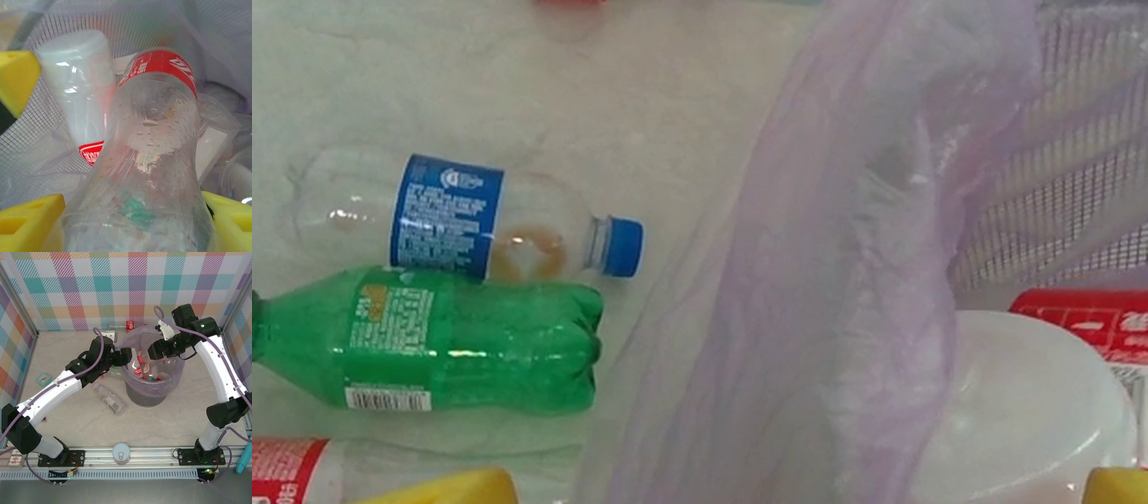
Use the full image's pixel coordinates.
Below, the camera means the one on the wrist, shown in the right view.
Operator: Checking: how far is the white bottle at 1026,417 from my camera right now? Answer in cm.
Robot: 10.9 centimeters, roughly.
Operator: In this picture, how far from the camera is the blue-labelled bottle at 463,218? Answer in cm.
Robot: Roughly 32.6 centimeters from the viewpoint.
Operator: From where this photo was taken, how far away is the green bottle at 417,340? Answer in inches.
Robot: Roughly 11.4 inches from the viewpoint.
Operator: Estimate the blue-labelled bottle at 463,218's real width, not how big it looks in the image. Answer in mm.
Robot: 49 millimeters
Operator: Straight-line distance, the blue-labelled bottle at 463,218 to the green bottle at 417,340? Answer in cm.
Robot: About 6.1 centimeters, straight-line.
